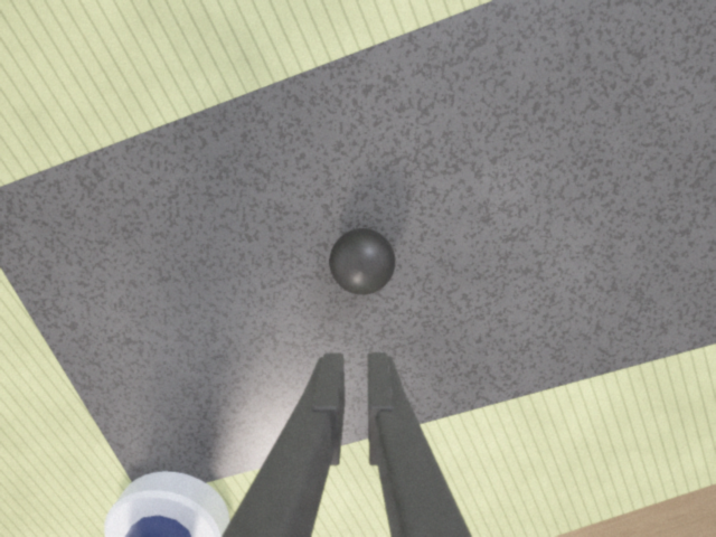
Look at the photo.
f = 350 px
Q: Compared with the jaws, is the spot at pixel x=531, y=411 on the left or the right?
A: right
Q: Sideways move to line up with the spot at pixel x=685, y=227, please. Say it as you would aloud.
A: right twenty-one centimetres
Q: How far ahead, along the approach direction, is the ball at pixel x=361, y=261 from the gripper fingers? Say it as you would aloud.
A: nine centimetres
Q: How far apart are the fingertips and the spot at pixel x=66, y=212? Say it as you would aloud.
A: twenty-three centimetres
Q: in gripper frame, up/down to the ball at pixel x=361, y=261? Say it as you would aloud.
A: up one centimetre
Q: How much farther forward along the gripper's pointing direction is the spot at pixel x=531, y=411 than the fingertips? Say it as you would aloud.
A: thirteen centimetres
